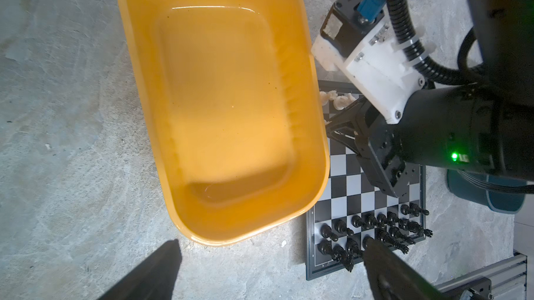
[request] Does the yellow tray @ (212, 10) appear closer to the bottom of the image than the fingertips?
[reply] No.
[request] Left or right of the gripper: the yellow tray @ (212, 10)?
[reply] For the yellow tray @ (212, 10), it's left.
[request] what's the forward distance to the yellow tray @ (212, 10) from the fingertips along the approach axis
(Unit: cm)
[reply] 21 cm ahead.
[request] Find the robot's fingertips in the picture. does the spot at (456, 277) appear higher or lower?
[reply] In the picture, the spot at (456, 277) appears lower than the robot's fingertips.
